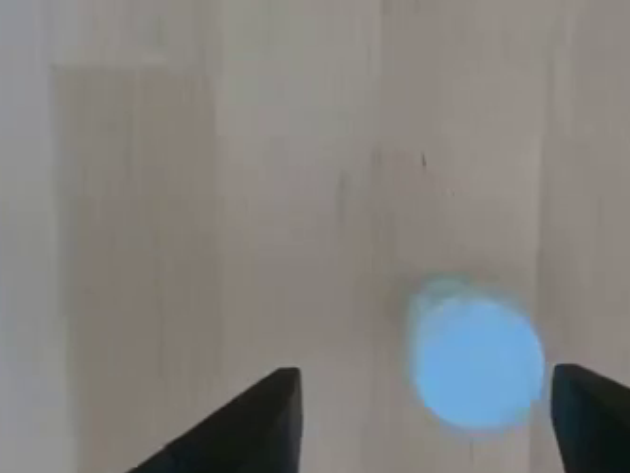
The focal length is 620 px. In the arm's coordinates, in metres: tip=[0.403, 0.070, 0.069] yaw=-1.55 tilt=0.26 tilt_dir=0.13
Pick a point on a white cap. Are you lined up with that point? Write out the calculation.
White cap: pixel (478, 362)
Where the gripper would land: (430, 373)
Offset right in the image ~ 0.010 m
Offset up in the image ~ 0.003 m
Image right, in the arm's axes = (cos(yaw), sin(yaw)) = (cos(-1.55), sin(-1.55)) = (0.021, -1.000)
Image up, in the arm's axes = (-sin(yaw), cos(yaw)) = (1.000, 0.021)
Move = offset right * image right + offset up * image up = 0.010 * (0.021, -1.000) + 0.003 * (1.000, 0.021) = (0.003, -0.010) m
Goal = tip + move = (0.403, 0.070) + (0.003, -0.010) = (0.406, 0.060) m
Distance to move = sqrt(0.003**2 + (-0.010)**2) = 0.010 m
Lined up (within 0.02 m)? 0.010 < 0.02, so yes
